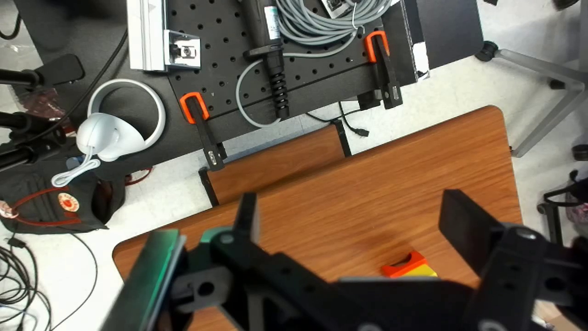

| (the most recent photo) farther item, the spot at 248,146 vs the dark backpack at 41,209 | the spot at 248,146 |
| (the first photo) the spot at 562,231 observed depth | 1662 mm |
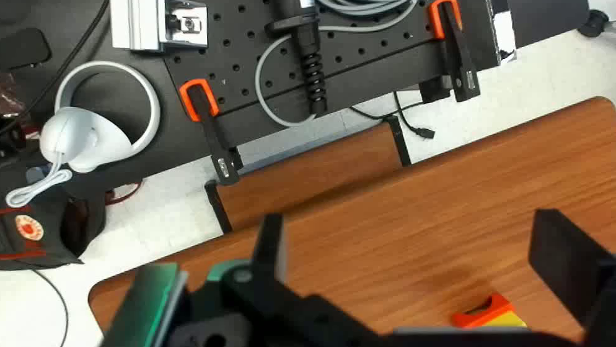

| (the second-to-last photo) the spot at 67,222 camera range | 1082 mm |
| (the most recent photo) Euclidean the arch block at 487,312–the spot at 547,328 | 109 mm |
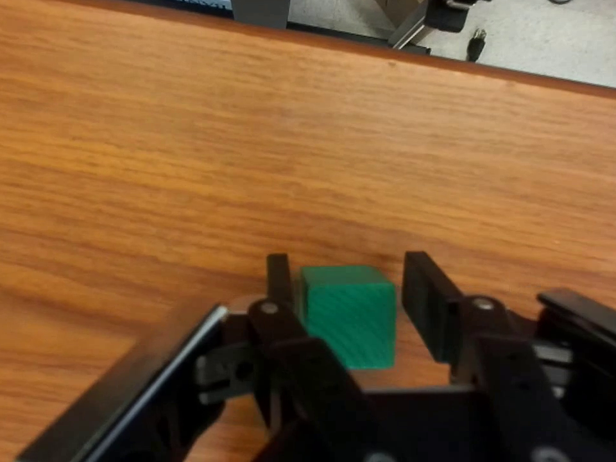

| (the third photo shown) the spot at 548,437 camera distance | 76 mm |
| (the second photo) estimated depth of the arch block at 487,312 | 504 mm |
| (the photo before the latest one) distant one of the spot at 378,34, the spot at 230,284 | the spot at 378,34 |
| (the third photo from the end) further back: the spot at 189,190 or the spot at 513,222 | the spot at 189,190 |
